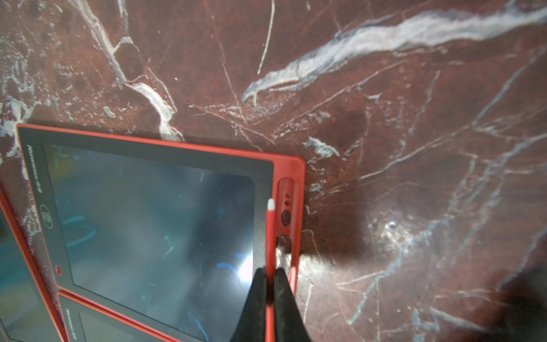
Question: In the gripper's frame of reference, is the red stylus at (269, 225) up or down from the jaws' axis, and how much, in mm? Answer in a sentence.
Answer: The gripper's vertical error to the red stylus at (269, 225), expressed in its own frame, is 25 mm up.

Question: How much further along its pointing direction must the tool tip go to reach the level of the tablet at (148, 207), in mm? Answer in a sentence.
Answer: Moving straight along its axis, the tool tip reaches the level of the tablet at (148, 207) after 40 mm.

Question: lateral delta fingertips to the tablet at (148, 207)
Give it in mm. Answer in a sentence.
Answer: Centering the tool tip on the tablet at (148, 207) calls for a sideways translation of 81 mm to the left.

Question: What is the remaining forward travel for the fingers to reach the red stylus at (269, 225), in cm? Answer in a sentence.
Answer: Counting only the direction the gripper points, the red stylus at (269, 225) is ahead of the jaw tips by 0.7 cm.

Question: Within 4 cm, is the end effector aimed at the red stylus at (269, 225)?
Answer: Yes

